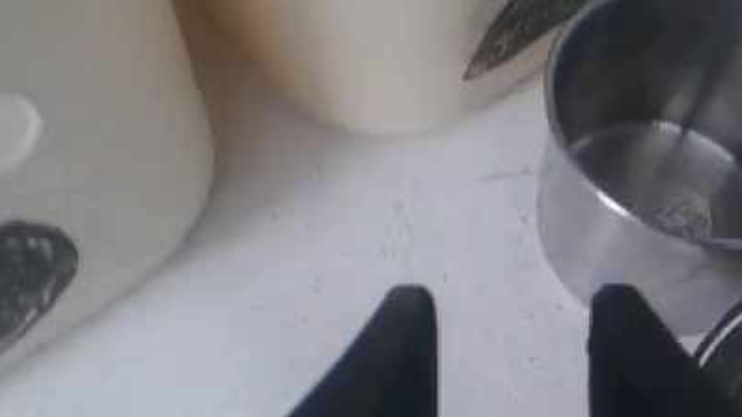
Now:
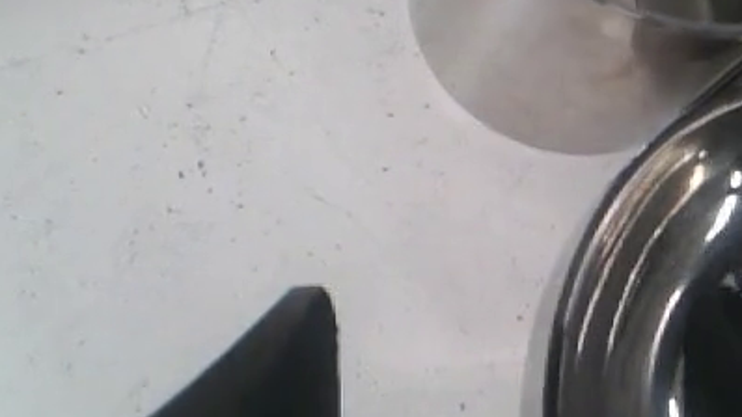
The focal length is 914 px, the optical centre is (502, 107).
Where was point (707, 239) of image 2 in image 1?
out of view
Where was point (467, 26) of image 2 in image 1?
[580, 249]
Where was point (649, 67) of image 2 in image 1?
[716, 267]
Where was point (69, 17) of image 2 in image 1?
[306, 265]
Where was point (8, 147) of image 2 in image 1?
[273, 362]
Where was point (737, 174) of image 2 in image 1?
out of view
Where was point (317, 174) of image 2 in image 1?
[484, 365]
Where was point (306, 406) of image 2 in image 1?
on the gripper
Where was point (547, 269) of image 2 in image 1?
out of view
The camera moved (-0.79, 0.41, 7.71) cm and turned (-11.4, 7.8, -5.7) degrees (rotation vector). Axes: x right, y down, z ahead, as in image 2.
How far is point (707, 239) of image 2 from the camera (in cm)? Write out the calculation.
Same point in image 1: out of view, so can't triangulate
Depth by eye ≈ 15.5 cm
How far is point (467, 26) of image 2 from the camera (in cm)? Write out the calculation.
Same point in image 1: (580, 249)
Lens distortion: small
With the camera's turn undone = (580, 249) rotated by (11.4, -7.8, 5.7) degrees = (450, 67)
Shift in y = 67 − 26 = 41 px
Pixels from centre = 67 − 107 = -40 px
Depth = (focal length × move down − pixels from centre × move ahead) / shift = (914 × 0.41 − (-40) × 7.71) / 41 = (374.74 − (-308.4)) / 41 = 683.14 / 41 = 16.7 cm
